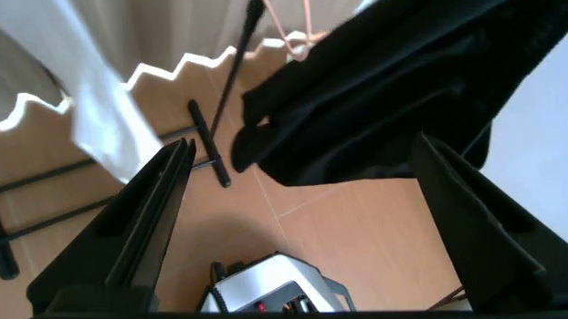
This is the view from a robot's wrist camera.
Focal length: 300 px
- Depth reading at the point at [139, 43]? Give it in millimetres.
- 1070 millimeters
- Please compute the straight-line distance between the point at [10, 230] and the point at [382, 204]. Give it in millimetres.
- 1453 millimeters
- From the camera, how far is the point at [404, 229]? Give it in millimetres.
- 1455 millimeters
